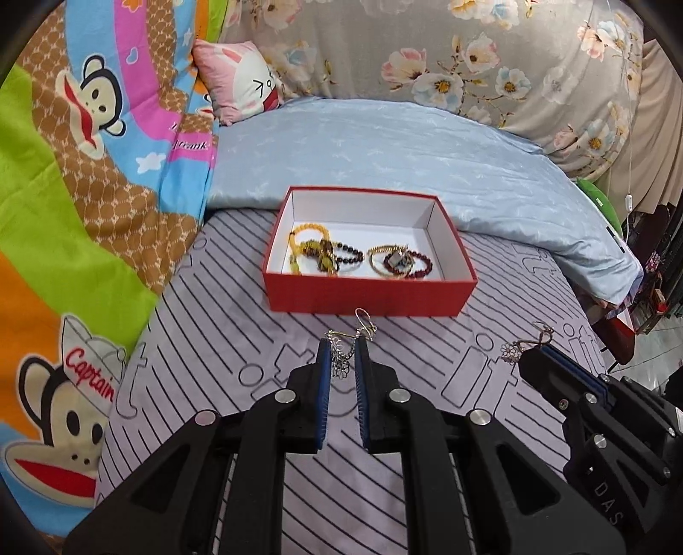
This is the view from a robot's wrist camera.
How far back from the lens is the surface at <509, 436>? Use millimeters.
About 53 millimeters.
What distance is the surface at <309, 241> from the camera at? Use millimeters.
Maybe 353 millimeters.
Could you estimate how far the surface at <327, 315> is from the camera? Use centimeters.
I'd estimate 29.7 centimeters.
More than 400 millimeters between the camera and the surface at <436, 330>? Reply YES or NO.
NO.
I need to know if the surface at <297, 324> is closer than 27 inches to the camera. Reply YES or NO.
YES.
